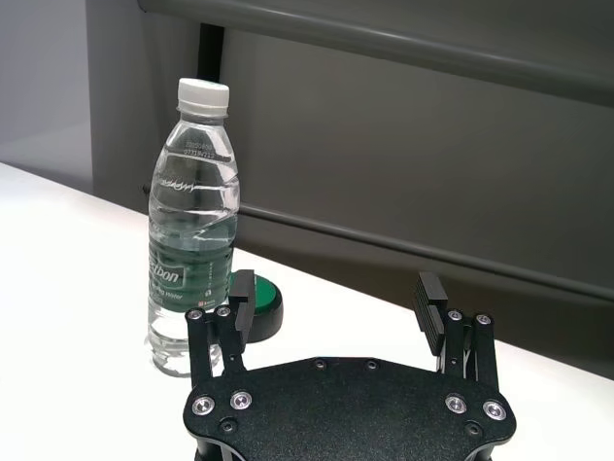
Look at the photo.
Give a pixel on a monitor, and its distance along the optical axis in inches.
no monitor visible
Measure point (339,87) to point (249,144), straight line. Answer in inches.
about 9.9 inches
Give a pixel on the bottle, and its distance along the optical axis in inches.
(192,231), 10.0 inches
